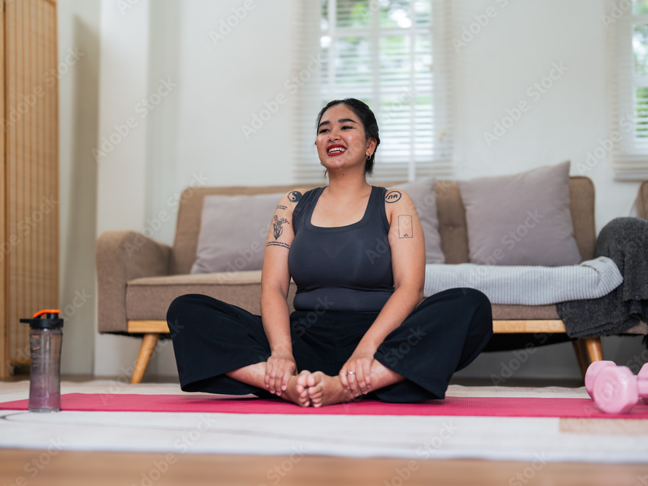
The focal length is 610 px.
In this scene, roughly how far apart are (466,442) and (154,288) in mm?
1853

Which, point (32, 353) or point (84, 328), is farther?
point (84, 328)

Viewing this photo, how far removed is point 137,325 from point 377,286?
1.31 meters

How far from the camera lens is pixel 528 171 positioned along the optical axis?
3026 mm

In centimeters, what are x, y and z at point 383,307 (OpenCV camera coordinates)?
(16, 18, 171)

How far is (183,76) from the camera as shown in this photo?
3.81m

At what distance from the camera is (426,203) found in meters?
3.02

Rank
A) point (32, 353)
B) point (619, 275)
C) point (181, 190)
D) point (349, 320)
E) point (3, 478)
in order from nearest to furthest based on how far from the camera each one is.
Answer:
point (3, 478), point (32, 353), point (349, 320), point (619, 275), point (181, 190)

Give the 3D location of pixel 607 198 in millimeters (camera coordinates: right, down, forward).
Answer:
(1559, -244, 3364)

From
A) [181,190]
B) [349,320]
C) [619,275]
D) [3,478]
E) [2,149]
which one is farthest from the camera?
[181,190]

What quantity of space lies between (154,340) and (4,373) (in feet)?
3.11

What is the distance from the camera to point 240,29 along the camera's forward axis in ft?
12.5

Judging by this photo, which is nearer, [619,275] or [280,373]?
[280,373]

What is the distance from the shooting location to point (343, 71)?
3732mm

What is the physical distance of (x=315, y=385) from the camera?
138 cm

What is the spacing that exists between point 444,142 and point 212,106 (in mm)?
1430

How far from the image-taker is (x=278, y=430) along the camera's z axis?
113 cm

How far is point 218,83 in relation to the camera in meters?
3.79

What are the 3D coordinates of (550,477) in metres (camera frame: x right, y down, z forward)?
(0.32, 0.33, 0.86)

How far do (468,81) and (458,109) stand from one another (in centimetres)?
18

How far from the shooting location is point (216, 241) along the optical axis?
309 centimetres

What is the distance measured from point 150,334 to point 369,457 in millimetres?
1863

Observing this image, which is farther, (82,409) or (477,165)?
(477,165)
